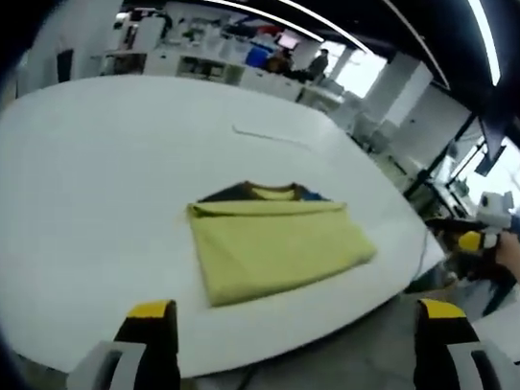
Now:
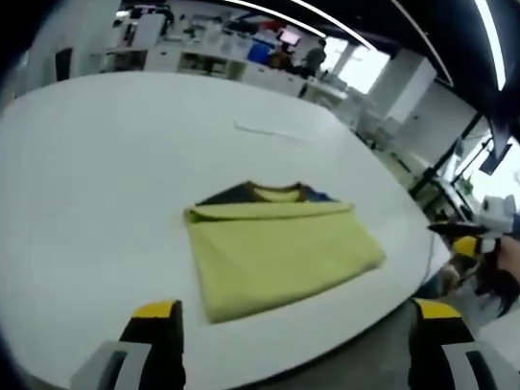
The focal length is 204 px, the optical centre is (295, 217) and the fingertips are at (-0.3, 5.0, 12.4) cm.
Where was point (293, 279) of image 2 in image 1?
[288, 269]
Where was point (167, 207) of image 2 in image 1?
[171, 203]
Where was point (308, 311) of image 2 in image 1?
[303, 299]
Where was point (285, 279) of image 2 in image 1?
[281, 269]
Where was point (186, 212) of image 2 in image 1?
[190, 207]
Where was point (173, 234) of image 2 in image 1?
[174, 229]
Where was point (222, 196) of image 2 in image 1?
[222, 194]
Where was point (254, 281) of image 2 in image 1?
[253, 271]
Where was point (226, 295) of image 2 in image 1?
[226, 283]
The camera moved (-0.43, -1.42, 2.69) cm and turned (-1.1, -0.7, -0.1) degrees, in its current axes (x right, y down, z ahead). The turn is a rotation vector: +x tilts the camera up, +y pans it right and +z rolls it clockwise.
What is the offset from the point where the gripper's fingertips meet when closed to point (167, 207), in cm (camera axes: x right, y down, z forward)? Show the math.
Same point in image 1: (171, 203)
Lens distortion: too large to triangulate
Depth ≈ 27.4 cm
Right of the camera ≈ -19.9 cm
Down from the camera ≈ -1.6 cm
From the fingertips = (right, down, depth) − fingertips = (-19.9, -1.6, 27.4) − (-0.3, 5.0, 12.4) = (-19.6, -6.6, 15.0) cm
Between the fingers? no
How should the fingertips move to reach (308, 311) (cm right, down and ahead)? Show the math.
Same point in image 1: (303, 299)
Lens distortion: too large to triangulate
Depth ≈ 26.9 cm
Right of the camera ≈ 1.9 cm
Down from the camera ≈ 13.5 cm
From the fingertips = (right, down, depth) − fingertips = (1.9, 13.5, 26.9) − (-0.3, 5.0, 12.4) = (2.2, 8.5, 14.5) cm
Between the fingers? no
